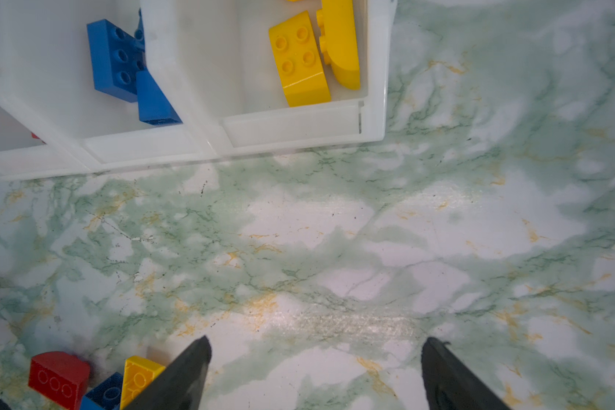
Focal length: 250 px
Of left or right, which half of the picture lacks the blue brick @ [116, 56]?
right
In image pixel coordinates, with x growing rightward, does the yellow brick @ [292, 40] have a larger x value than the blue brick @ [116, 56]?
yes
